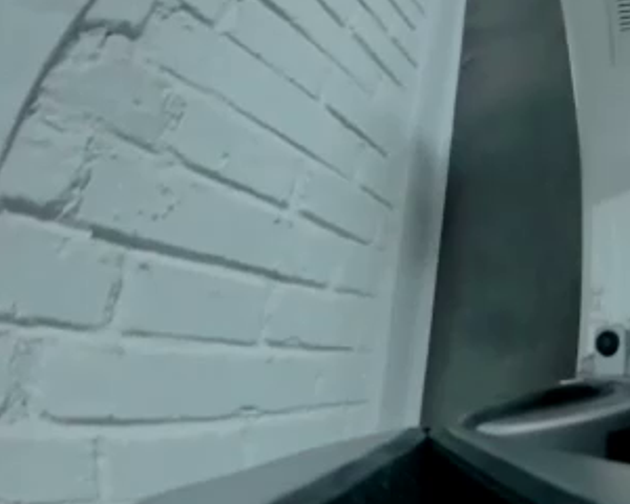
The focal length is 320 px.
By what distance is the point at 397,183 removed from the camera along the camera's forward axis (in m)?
0.42

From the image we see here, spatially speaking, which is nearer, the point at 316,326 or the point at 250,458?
the point at 250,458

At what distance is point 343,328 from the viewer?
0.35 m

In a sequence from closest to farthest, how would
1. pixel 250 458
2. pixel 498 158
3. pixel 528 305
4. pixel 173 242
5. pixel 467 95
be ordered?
pixel 173 242
pixel 250 458
pixel 528 305
pixel 498 158
pixel 467 95

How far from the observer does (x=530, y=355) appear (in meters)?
0.30

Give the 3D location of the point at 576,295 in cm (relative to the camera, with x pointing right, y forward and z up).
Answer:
(29.5, 27.9, -4.6)

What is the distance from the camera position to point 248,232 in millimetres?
281

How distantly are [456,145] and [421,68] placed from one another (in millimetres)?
142

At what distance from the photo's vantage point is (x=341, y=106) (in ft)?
1.15

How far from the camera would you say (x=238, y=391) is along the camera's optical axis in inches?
10.55

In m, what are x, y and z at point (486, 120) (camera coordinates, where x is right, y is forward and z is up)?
(0.255, 0.430, 0.214)

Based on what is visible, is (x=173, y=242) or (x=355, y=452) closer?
(x=355, y=452)

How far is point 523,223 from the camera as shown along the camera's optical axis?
349 mm

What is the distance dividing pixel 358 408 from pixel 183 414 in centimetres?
21.1

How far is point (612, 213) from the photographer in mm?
2161

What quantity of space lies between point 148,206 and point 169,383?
0.13 meters

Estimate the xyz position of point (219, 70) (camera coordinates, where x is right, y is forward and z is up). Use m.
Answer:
(-0.086, 0.259, 0.152)

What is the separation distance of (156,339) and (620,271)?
3.31 m

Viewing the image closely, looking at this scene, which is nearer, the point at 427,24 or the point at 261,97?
the point at 261,97

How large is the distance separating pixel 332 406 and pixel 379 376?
3.05 inches

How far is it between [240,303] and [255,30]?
0.25 meters

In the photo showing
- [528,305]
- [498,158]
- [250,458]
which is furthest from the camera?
[498,158]

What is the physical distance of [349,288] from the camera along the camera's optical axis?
35.8 centimetres
